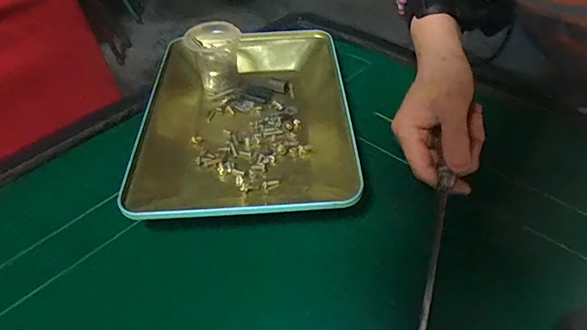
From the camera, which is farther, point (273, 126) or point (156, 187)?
point (273, 126)

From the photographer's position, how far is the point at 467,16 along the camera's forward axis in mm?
415

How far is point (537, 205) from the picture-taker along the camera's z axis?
0.398 m

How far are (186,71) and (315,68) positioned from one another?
0.561 ft

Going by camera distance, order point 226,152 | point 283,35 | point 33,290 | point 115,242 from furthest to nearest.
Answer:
point 283,35 > point 226,152 > point 115,242 > point 33,290

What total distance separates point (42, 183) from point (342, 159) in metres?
0.317

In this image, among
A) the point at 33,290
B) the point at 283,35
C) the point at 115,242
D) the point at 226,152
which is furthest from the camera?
the point at 283,35

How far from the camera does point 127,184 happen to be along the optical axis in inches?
15.07

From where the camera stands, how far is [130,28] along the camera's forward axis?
82.60 inches

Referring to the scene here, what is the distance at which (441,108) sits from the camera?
37.0cm

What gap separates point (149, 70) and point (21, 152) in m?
1.818

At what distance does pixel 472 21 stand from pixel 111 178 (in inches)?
17.57

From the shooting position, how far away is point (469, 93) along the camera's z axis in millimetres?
378

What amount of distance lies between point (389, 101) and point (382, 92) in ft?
0.047

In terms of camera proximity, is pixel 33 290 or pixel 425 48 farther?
pixel 425 48

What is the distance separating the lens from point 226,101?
510 millimetres

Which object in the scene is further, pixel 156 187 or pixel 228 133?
pixel 228 133

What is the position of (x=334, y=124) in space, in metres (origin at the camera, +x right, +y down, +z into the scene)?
(0.043, -0.042, 0.452)

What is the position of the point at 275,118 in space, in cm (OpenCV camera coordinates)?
(-2.0, -5.2, 48.3)

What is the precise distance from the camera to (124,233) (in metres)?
0.389

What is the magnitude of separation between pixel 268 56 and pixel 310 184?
227 millimetres

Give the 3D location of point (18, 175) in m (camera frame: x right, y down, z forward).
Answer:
(-0.282, 0.011, 0.444)

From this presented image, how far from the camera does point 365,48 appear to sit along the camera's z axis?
57.3 centimetres
